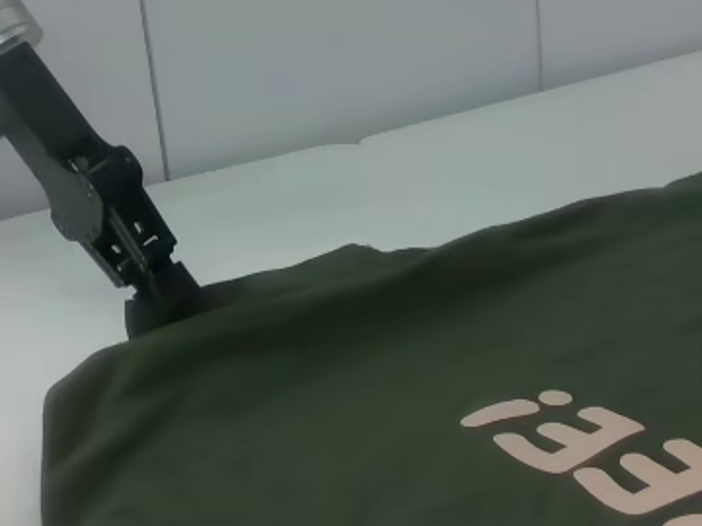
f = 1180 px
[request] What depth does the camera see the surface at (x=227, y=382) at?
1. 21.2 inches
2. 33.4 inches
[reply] 1.
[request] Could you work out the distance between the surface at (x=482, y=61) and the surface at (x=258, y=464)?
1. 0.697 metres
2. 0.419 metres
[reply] 1.
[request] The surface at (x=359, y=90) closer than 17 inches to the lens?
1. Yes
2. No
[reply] 2.
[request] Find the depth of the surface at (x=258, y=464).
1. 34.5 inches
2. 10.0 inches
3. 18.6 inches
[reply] 3.
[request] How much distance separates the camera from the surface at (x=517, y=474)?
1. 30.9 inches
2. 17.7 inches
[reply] 2.
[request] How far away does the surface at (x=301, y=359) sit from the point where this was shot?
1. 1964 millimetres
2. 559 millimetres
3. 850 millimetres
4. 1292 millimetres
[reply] 2.
